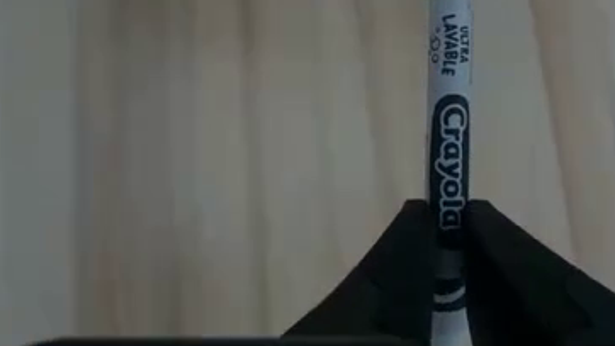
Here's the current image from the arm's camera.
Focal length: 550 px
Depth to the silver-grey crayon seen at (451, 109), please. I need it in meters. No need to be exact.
Looks like 0.10 meters.

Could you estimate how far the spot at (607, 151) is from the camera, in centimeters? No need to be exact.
About 16 centimeters.

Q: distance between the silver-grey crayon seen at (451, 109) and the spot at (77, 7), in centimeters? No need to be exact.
Somewhere around 13 centimeters.

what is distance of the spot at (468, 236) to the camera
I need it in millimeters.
The camera is 92 millimeters from the spot at (468, 236).

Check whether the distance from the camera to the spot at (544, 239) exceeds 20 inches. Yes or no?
no

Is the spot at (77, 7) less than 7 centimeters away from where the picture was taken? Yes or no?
no

